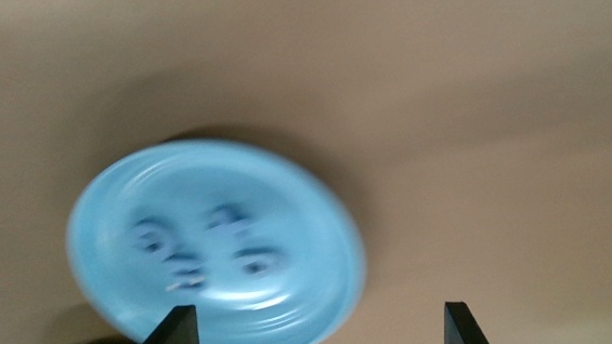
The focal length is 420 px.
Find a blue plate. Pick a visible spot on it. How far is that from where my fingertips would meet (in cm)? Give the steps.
Where the fingertips would meet: pixel (321, 310), depth ≈ 16.4 cm
Blue plate: pixel (218, 226), depth ≈ 29.4 cm
Forward = object depth − fingertip depth = 29.4 − 16.4 = 13.0 cm
Right of the fingertips ≈ -8.1 cm
Down from the fingertips ≈ -1.2 cm
Total distance = √(forward² + right² + down²) = √(13.0² + (-8.1)² + (-1.2)²) = 15.4 cm
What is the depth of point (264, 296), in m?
0.330
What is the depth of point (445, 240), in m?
0.313
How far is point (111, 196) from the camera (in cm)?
27.7
